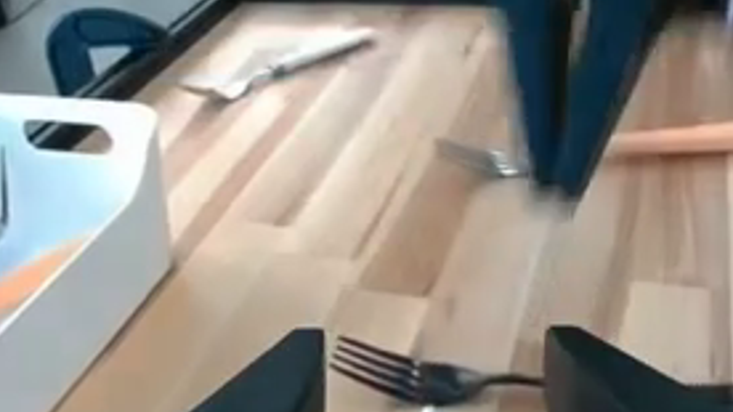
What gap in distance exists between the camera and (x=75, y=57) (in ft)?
2.222

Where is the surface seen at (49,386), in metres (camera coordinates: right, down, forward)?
(-0.136, 0.077, 0.365)

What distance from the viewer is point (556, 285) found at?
0.406m

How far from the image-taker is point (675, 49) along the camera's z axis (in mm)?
608

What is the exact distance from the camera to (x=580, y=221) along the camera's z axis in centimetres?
44.6

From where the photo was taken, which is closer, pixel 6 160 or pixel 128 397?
pixel 128 397

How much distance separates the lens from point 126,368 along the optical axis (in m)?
0.389

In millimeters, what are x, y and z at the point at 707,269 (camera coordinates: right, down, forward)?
(160, 30, 403)

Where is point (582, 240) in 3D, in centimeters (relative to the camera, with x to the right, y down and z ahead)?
(10.8, 1.7, 43.2)

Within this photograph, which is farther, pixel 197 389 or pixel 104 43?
pixel 104 43

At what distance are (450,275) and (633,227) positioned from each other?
0.326 ft

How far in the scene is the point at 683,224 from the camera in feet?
1.423

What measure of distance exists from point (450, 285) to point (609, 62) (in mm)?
235

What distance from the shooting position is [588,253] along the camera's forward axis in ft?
1.388

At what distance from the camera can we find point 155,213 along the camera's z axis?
432 mm

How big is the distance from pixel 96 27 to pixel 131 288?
12.89 inches

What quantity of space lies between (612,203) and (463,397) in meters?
0.160

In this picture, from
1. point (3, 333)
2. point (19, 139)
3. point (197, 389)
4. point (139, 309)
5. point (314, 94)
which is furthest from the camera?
point (314, 94)

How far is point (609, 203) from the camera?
457 millimetres

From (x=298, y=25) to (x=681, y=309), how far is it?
447mm

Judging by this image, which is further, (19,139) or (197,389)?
(19,139)

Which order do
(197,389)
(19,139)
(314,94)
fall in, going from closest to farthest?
(197,389)
(19,139)
(314,94)

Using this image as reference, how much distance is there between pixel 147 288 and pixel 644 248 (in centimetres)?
24.7
